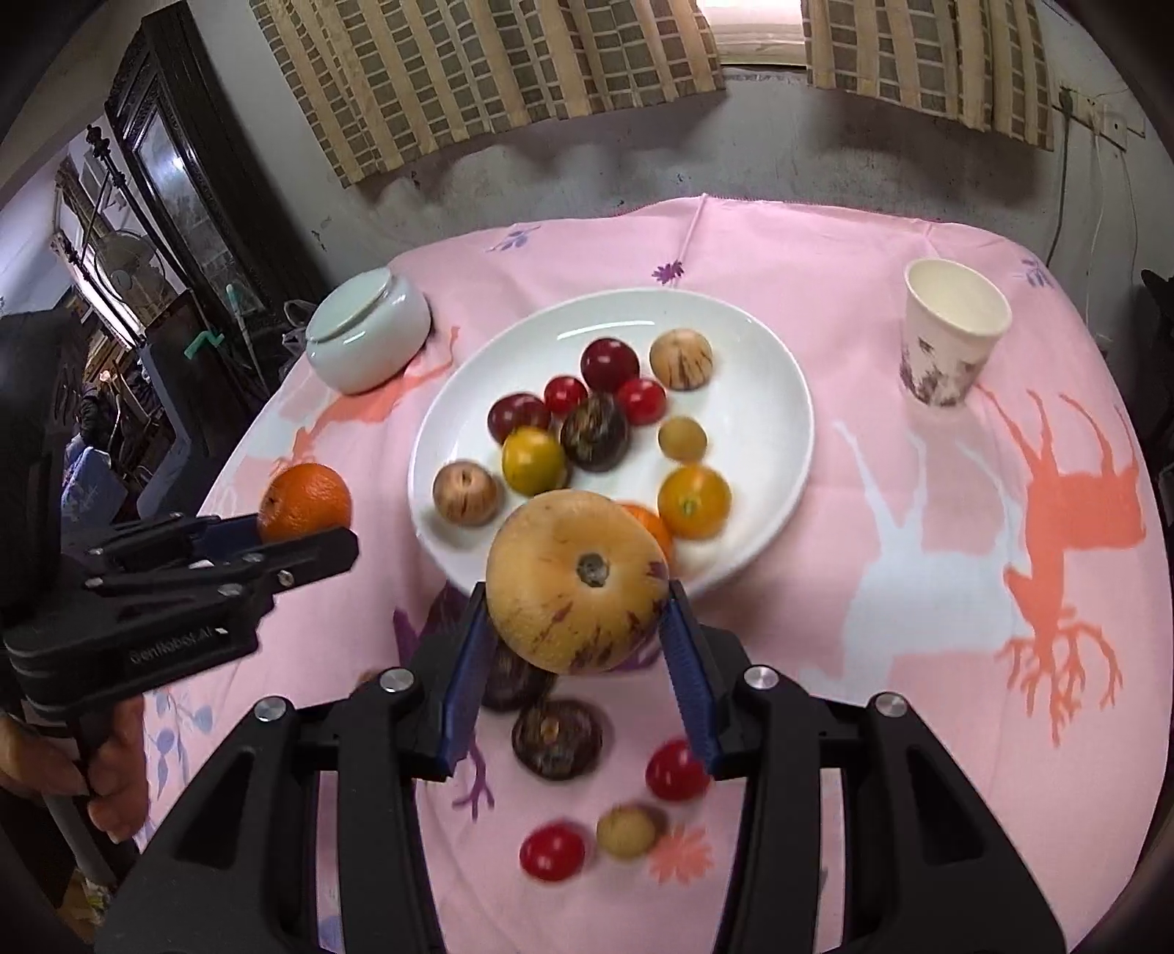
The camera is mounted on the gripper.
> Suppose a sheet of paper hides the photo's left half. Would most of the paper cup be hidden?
No
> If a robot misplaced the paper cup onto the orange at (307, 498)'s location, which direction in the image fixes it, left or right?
Right
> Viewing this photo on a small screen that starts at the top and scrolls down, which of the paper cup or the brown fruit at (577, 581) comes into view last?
The brown fruit
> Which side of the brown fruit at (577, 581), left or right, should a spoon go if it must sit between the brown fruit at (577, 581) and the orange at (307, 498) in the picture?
Left
